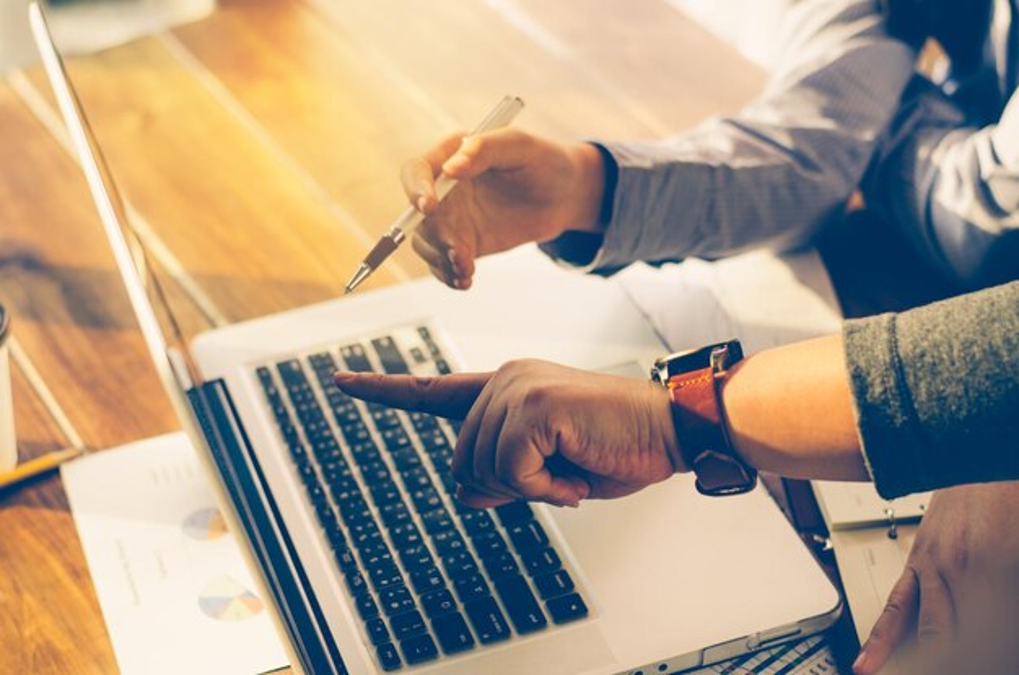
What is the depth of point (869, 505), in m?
0.867
